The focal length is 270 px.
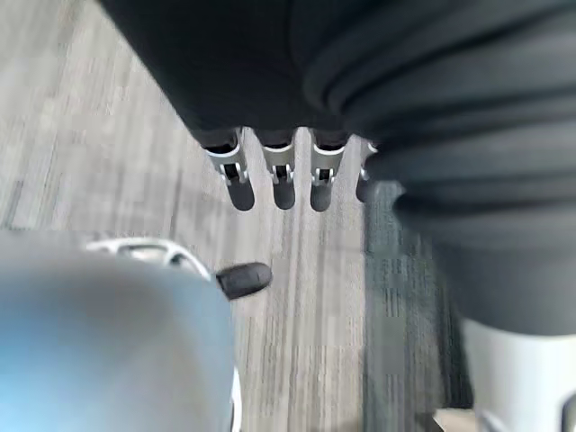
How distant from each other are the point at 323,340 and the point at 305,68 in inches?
22.16

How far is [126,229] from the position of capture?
48.4cm

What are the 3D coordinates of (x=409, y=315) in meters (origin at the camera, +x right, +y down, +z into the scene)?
(0.246, 0.195, 0.589)

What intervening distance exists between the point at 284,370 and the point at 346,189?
39.0cm

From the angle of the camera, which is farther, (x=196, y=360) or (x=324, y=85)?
(x=196, y=360)

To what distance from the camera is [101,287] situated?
0.443 feet

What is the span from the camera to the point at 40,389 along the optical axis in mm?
93

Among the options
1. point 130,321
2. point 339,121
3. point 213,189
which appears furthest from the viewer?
point 213,189

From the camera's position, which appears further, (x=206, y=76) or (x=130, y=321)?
(x=130, y=321)

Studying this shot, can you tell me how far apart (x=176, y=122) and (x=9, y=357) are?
1.672 ft

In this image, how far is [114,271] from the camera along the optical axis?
0.149 m

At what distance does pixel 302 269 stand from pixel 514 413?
0.490 m

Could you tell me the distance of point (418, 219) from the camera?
0.061 metres

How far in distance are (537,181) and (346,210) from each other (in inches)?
21.58

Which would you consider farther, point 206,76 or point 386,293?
point 386,293

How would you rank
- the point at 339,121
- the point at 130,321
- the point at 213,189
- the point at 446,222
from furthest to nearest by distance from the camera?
the point at 213,189, the point at 130,321, the point at 339,121, the point at 446,222

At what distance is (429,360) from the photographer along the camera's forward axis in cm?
58.8

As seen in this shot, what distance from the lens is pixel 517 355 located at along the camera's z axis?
0.223ft

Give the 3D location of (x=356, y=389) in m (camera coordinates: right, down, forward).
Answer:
(0.124, 0.333, 0.556)

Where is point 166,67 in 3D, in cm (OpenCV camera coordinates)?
(-3.2, -3.9, 6.8)

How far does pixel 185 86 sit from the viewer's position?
0.075 metres

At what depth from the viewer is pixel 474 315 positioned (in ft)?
0.227

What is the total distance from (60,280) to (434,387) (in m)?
0.691
